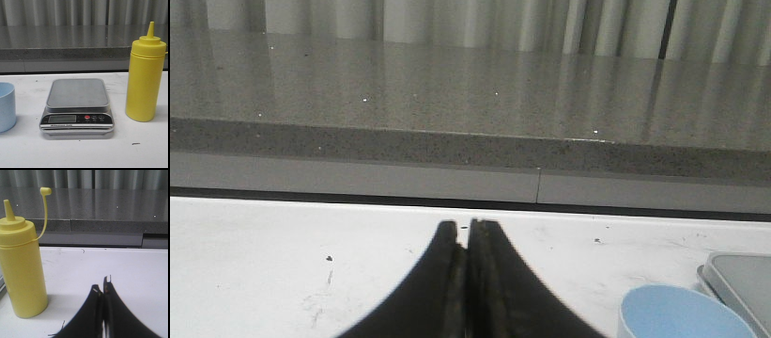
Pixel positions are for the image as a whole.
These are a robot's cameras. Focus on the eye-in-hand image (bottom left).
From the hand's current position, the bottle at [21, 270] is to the left.
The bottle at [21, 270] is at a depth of 26.4 cm.
